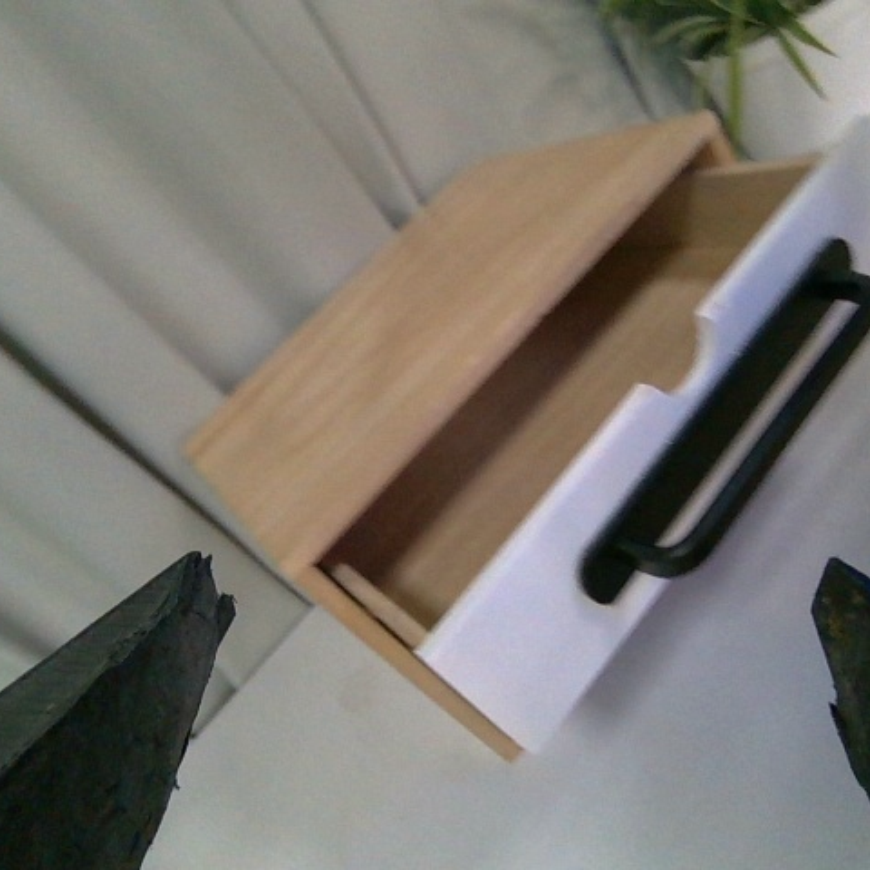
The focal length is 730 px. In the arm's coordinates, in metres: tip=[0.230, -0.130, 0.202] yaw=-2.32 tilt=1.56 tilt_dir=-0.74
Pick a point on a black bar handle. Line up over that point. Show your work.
Black bar handle: at (776, 439)
Where the gripper would land: (774, 860)
Error right in the image ≈ 0.052 m
Error up in the image ≈ 0.167 m
Image right, in the arm's axes = (cos(yaw), sin(yaw)) = (cos(-2.32), sin(-2.32)) = (-0.681, -0.732)
Image up, in the arm's axes = (-sin(yaw), cos(yaw)) = (0.732, -0.681)
Move = error right × image right + error up × image up = 0.052 × (-0.681, -0.732) + 0.167 × (0.732, -0.681) = (0.087, -0.152) m
New position = tip + move = (0.230, -0.130) + (0.087, -0.152) = (0.317, -0.282) m
Length of the move = √(0.087² + (-0.152)²) = 0.175 m
Lined up already (within 0.02 m)? 0.175 ≥ 0.02, so no
